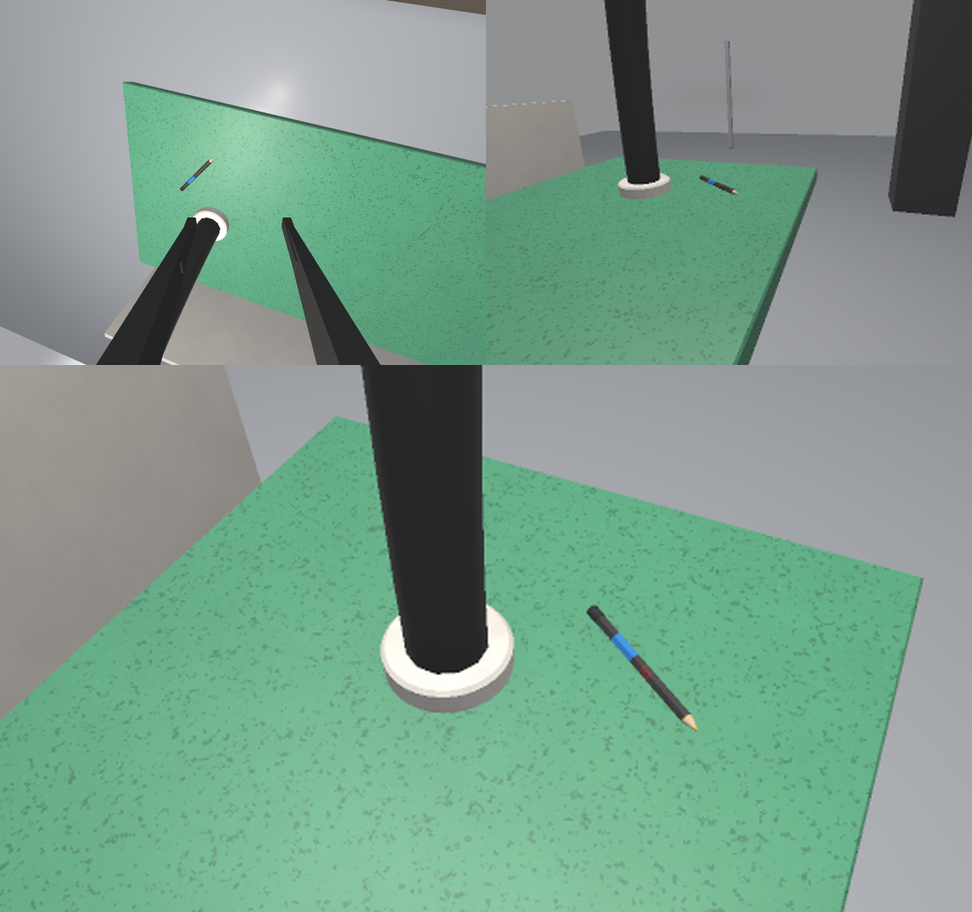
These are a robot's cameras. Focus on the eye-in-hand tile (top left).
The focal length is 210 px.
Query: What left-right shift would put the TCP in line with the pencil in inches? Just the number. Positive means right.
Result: -3.7
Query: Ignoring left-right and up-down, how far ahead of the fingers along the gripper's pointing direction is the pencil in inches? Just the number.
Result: 11.5
